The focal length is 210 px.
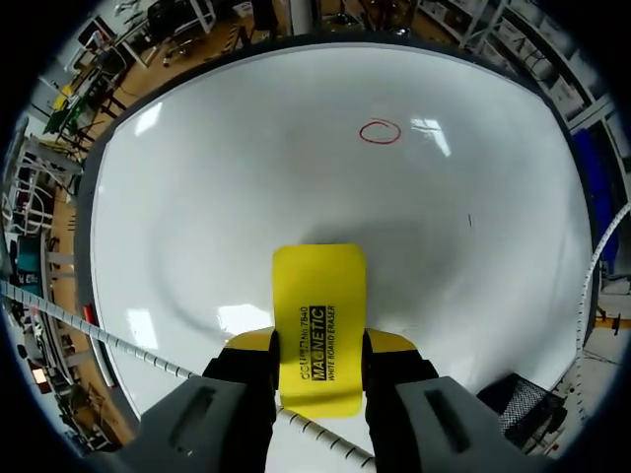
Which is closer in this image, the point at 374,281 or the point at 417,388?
the point at 417,388

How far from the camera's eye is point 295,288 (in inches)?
3.74

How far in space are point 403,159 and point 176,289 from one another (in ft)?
0.724

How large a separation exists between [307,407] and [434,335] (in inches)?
4.39

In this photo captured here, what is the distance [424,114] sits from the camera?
0.154 meters

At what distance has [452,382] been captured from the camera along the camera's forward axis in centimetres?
4.6

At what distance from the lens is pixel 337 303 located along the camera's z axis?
9.3 centimetres

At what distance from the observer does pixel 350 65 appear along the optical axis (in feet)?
0.533

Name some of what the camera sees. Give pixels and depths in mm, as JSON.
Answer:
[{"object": "eraser", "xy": [317, 297], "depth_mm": 94}]

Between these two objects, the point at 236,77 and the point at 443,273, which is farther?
the point at 236,77

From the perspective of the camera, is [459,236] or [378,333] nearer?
[378,333]

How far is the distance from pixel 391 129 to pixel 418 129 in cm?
2.7

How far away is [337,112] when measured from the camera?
0.156 metres

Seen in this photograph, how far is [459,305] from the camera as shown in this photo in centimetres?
13.7

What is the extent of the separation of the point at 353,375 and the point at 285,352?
1.41 inches

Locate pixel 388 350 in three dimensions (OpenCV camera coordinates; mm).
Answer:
(29, 46, 75)

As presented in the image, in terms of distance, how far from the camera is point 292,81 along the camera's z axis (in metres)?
0.162

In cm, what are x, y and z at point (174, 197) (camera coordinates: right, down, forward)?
(-13.5, -4.0, 15.4)
